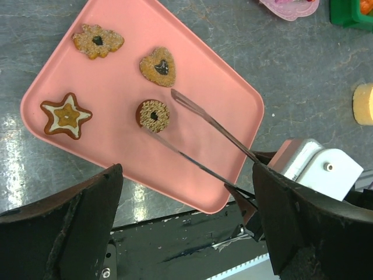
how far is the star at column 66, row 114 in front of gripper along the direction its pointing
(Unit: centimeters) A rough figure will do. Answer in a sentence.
For the fingertips to be even with the star at column 66, row 114, the arm must advance 10 centimeters.
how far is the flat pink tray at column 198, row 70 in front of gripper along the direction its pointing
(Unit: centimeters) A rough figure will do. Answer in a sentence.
For the fingertips to be even with the flat pink tray at column 198, row 70, the arm must advance 22 centimeters.
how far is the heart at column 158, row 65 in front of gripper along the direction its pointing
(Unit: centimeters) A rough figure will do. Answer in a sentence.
For the fingertips to be even with the heart at column 158, row 65, the arm must advance 19 centimeters.
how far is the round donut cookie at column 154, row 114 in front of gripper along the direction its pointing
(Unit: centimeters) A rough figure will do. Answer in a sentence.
For the fingertips to be even with the round donut cookie at column 154, row 114, the arm must advance 14 centimeters.
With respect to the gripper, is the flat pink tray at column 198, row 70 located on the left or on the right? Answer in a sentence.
To grasp the flat pink tray at column 198, row 70, the jaws have to slide right.
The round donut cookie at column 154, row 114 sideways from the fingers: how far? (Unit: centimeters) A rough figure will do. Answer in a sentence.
The TCP must translate sideways to align with the round donut cookie at column 154, row 114, by 4 centimeters left.
